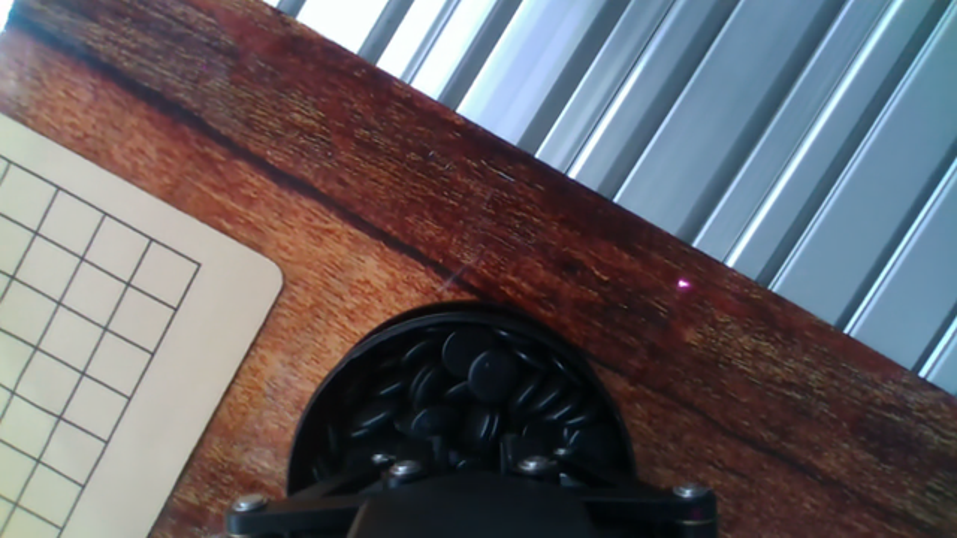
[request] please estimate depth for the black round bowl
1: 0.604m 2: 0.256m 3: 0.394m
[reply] 2
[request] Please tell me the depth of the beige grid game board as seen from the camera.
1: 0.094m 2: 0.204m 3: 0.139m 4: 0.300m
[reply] 4
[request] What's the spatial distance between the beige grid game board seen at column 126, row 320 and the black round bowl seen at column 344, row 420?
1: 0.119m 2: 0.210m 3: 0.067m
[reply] 1
